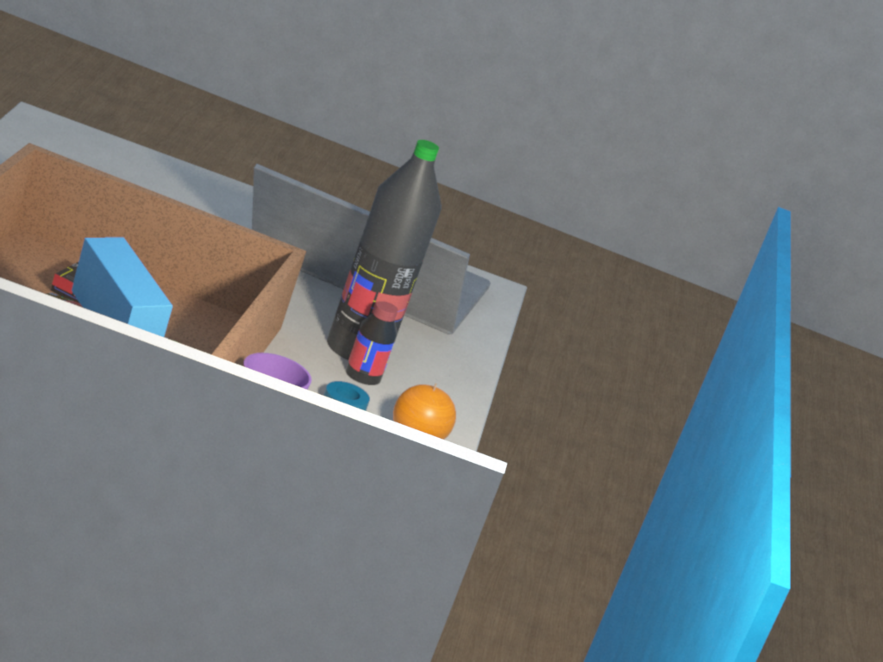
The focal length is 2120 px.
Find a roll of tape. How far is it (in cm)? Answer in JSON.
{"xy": [347, 394], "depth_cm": 273.0}
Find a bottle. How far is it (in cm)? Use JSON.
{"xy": [390, 246], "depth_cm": 276.2}
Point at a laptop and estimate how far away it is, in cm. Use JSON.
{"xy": [341, 238], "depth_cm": 292.4}
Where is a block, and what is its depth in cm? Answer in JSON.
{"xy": [120, 285], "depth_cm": 245.8}
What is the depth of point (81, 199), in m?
2.829
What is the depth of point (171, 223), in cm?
281.5
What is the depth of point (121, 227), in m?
2.832
